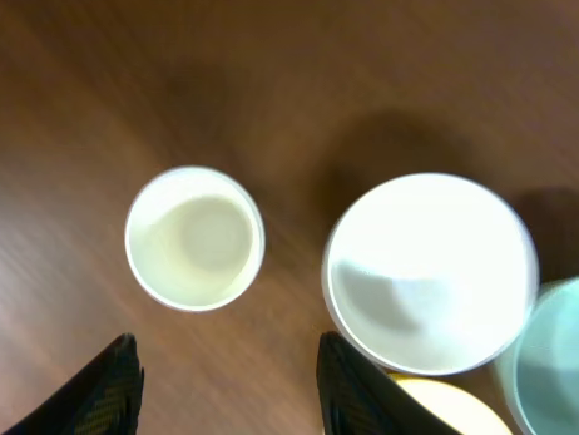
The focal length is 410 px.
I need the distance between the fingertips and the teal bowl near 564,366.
299 millimeters
